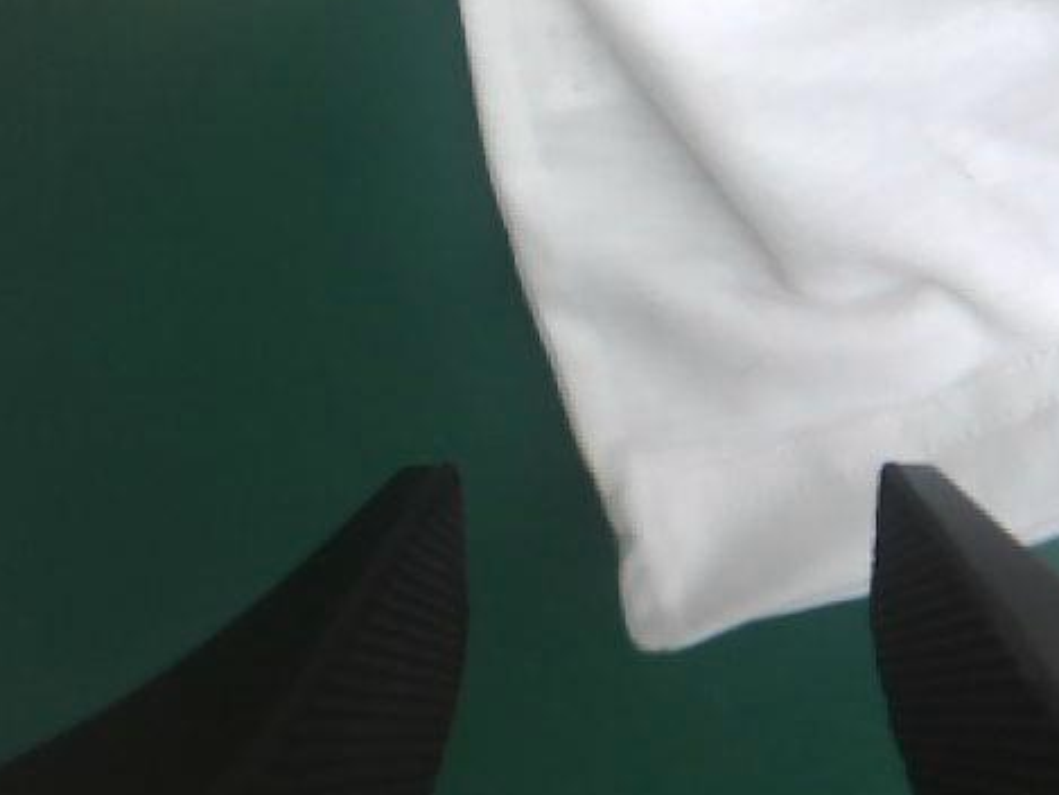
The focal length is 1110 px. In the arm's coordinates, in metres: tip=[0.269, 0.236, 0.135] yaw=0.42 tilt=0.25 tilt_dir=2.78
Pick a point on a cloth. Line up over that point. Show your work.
Cloth: at (924, 100)
Spot straight below the gripper: (716, 396)
Error right in the picture: about 0.028 m
Error up in the picture: about 0.046 m
Picture right, in the arm's axes = (cos(yaw), sin(yaw)) = (cos(0.42), sin(0.42)) = (0.913, 0.408)
Picture up, in the arm's axes = (-sin(yaw), cos(yaw)) = (-0.408, 0.913)
Move = error right * picture right + error up * picture up = 0.028 * (0.913, 0.408) + 0.046 * (-0.408, 0.913) = (0.007, 0.053) m
Goal = tip + move = (0.269, 0.236) + (0.007, 0.053) = (0.276, 0.289) m
Length of the move = sqrt(0.007^2 + 0.053^2) = 0.053 m
Lined up already (within 0.02 m)? 0.053 >= 0.02, so no
